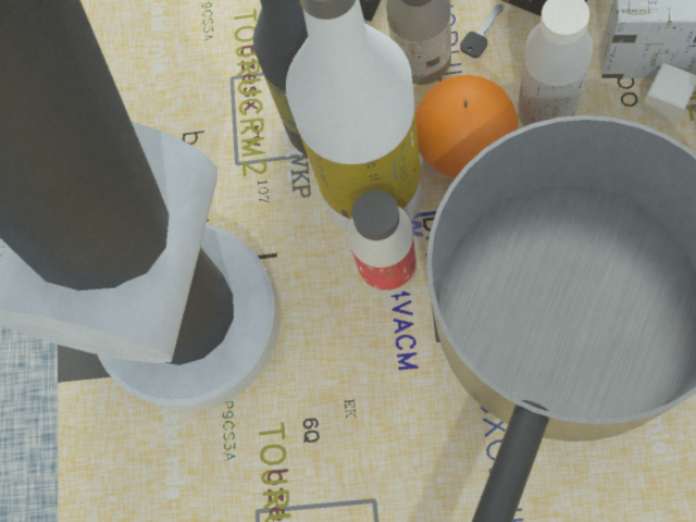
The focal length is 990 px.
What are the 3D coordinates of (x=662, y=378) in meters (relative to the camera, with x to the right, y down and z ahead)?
(0.221, 0.083, 0.705)

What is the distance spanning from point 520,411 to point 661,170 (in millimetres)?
201

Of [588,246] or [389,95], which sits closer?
[389,95]

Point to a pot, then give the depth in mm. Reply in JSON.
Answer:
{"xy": [585, 285], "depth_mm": 730}

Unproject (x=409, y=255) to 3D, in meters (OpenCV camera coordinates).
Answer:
(0.042, -0.004, 0.686)

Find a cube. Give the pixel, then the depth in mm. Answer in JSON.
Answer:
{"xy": [670, 92], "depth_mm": 740}

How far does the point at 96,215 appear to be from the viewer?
421 millimetres

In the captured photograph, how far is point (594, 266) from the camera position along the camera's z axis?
0.734 meters

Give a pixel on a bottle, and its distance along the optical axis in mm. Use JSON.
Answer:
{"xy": [382, 243], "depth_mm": 648}

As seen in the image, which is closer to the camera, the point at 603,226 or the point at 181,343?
the point at 181,343

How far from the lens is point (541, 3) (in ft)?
2.571

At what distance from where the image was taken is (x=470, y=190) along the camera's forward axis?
26.99 inches

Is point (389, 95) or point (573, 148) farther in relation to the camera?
point (573, 148)

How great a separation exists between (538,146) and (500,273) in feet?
0.350

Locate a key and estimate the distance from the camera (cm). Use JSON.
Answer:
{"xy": [479, 37], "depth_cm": 79.8}

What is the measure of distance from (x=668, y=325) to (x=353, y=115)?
298 millimetres

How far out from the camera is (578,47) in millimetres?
660

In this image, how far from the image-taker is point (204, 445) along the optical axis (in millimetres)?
729

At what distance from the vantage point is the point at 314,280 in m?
0.757

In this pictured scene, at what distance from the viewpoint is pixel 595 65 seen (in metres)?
0.784

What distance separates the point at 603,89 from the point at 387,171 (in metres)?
0.231
